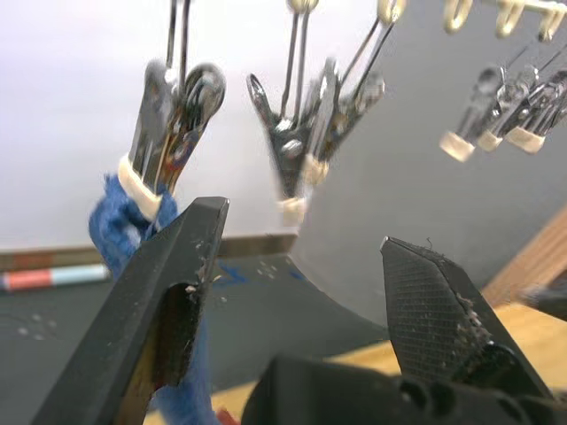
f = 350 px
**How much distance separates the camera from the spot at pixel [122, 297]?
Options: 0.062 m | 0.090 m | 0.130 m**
0.062 m

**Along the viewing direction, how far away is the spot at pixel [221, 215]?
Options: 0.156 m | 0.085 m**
0.085 m

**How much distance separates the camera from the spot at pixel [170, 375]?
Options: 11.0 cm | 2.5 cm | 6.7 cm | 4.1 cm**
6.7 cm

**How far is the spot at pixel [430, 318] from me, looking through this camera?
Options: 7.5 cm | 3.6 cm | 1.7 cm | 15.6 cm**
7.5 cm

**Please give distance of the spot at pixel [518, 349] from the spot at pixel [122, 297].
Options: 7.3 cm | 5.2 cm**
7.3 cm

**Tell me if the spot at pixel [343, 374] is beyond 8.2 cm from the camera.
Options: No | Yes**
No

